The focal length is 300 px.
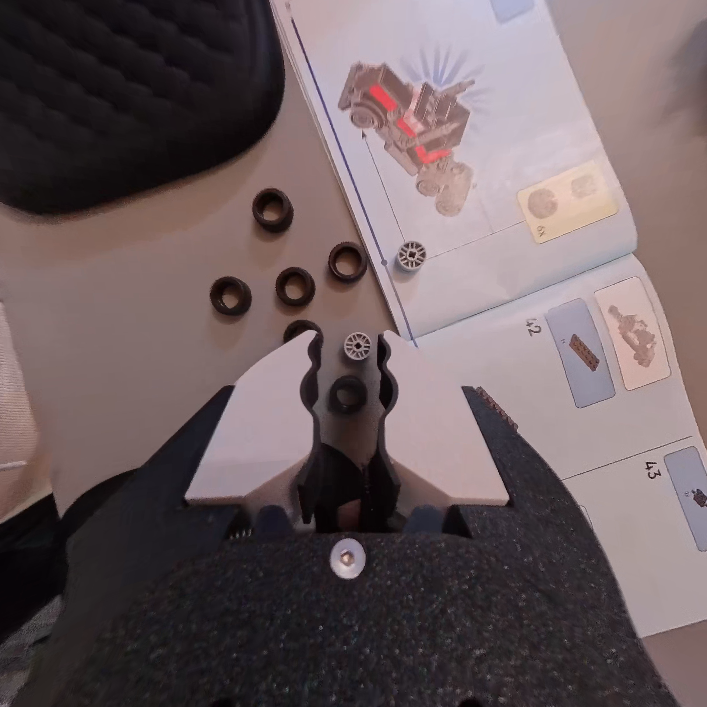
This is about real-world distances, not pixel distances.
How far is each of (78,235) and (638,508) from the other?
348 mm

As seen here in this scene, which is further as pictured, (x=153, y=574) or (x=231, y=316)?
(x=231, y=316)

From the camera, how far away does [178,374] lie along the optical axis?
0.174 m

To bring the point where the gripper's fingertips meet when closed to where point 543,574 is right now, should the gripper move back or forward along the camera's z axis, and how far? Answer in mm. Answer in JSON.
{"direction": "back", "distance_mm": 93}

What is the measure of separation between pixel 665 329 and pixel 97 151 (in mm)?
304

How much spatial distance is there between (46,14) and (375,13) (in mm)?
164

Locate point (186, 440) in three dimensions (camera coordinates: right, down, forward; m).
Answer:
(-0.042, 0.022, 0.075)

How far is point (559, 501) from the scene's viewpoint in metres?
0.063

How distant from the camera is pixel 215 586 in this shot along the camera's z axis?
0.153 feet

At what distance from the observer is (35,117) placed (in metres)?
0.150

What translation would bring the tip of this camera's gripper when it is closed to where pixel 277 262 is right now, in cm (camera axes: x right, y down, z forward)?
(-4.1, -4.3, 2.2)

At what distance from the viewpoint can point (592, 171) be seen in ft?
0.498

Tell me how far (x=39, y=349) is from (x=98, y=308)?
0.045 metres

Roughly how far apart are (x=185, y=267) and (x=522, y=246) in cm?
18.6

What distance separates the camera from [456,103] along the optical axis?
0.509ft

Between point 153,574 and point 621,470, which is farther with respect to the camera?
point 621,470

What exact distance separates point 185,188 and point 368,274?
0.375 feet

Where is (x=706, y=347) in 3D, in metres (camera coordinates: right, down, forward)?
(0.182, -0.003, 0.153)

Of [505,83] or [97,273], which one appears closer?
[505,83]

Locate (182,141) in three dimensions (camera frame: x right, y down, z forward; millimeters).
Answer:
(-86, -107, 150)

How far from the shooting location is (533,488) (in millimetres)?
66

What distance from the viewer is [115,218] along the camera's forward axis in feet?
0.561

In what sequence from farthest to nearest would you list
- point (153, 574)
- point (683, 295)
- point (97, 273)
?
point (97, 273)
point (683, 295)
point (153, 574)

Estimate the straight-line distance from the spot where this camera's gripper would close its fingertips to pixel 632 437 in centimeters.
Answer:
16.0

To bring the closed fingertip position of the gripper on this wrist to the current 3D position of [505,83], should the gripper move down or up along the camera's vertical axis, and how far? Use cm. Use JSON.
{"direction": "up", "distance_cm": 13.1}

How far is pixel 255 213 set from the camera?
0.512 feet

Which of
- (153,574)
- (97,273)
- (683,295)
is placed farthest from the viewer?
(97,273)
